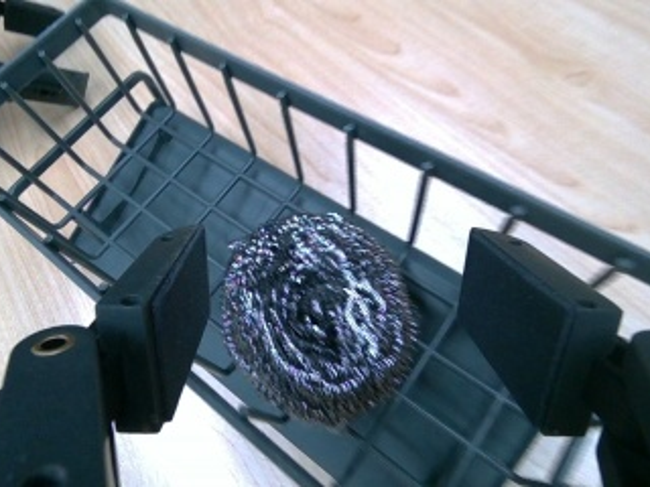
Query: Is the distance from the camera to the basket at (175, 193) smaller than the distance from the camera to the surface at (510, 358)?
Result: No
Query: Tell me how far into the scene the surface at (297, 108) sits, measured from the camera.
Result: 14.7 cm.
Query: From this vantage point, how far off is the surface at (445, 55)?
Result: It's about 27.8 cm away.
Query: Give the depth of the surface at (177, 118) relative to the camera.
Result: I'd say 22.3 cm.
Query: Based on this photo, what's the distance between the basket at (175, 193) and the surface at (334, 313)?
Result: Roughly 12.4 cm.
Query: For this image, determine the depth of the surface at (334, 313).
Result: I'd say 12.3 cm.
